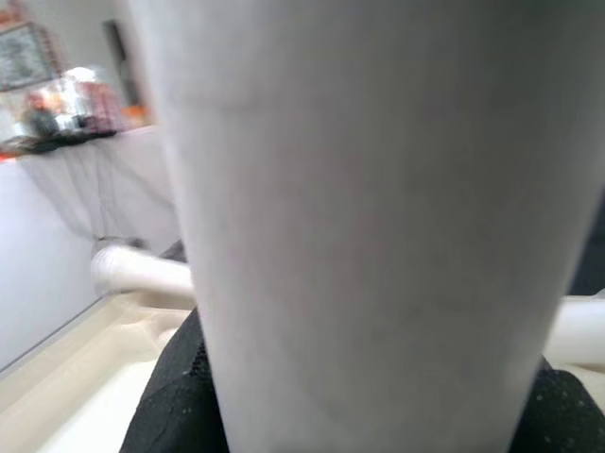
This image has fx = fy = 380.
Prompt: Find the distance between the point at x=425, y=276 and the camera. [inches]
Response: approx. 1.8 inches

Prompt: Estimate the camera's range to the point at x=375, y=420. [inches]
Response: approx. 2.3 inches

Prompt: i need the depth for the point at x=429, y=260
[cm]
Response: approx. 4.6 centimeters

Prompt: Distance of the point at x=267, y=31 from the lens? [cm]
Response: approx. 3.9 centimeters

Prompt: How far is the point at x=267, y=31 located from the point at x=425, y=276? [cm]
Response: approx. 3.2 centimeters

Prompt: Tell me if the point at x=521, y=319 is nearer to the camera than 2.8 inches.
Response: yes

